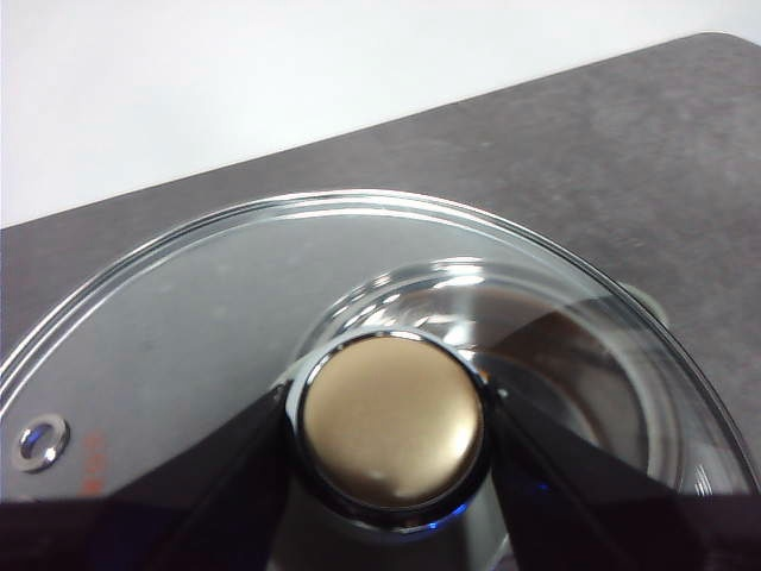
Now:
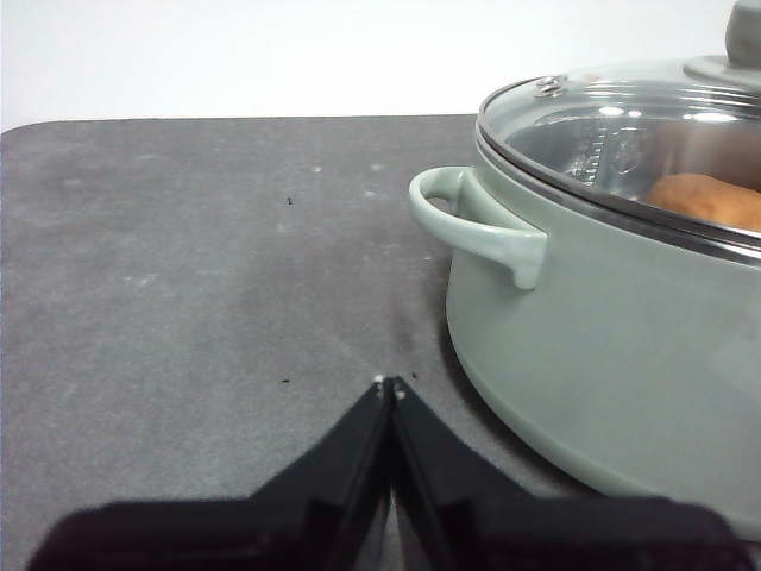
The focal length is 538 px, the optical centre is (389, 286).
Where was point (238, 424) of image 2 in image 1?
out of view
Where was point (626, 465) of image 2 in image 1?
out of view
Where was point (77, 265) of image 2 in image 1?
out of view
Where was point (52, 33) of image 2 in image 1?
out of view
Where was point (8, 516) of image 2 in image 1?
out of view
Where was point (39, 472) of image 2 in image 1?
out of view
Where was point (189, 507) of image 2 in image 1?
on the gripper
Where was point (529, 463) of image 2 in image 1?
out of view
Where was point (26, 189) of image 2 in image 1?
out of view
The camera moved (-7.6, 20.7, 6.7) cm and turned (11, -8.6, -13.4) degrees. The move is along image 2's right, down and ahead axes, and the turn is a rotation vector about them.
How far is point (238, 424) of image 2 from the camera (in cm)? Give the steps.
Same point in image 1: out of view, so can't triangulate
Estimated depth ≈ 27.5 cm
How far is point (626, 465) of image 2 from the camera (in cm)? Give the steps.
Same point in image 1: out of view, so can't triangulate
Estimated depth ≈ 20.4 cm
